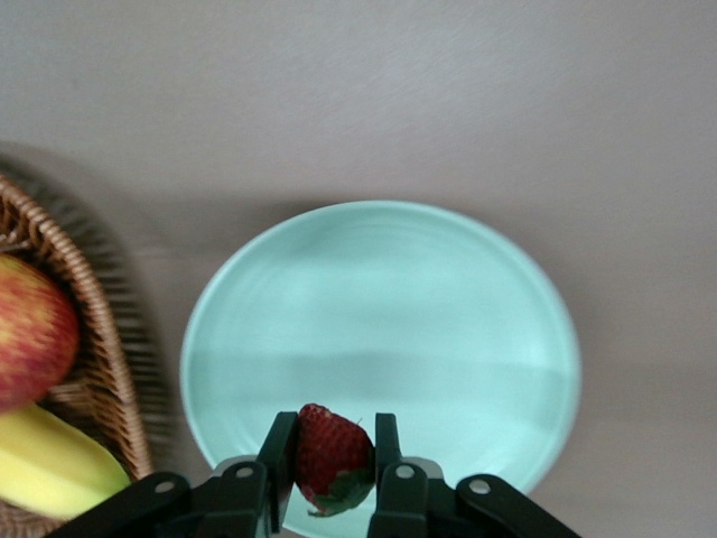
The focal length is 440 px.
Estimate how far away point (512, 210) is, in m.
0.217
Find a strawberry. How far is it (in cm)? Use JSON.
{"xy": [334, 451], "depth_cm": 14.3}
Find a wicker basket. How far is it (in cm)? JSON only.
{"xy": [95, 398], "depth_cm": 24.0}
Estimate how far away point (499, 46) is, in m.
0.196
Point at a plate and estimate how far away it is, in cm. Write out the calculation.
Position in the image: (362, 308)
Opposite edges: (189, 323), (578, 357)
Apparent span = √((578 − 189)² + (357 − 323)²) = 390 px
Real span ≈ 19.2 cm
Distance = focal length × real span / apparent span = 440 × 19.2 / 390 = 21.7 cm
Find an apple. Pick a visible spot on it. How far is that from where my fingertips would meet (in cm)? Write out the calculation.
Where the fingertips would meet: pixel (334, 438), depth ≈ 16.4 cm
Apple: pixel (38, 316), depth ≈ 18.8 cm
Forward = object depth − fingertip depth = 18.8 − 16.4 = 2.4 cm
Right of the fingertips ≈ -13.1 cm
Down from the fingertips ≈ -4.4 cm
Total distance = √(forward² + right² + down²) = √(2.4² + (-13.1)² + (-4.4)²) = 14.0 cm
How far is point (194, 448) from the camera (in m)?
0.262
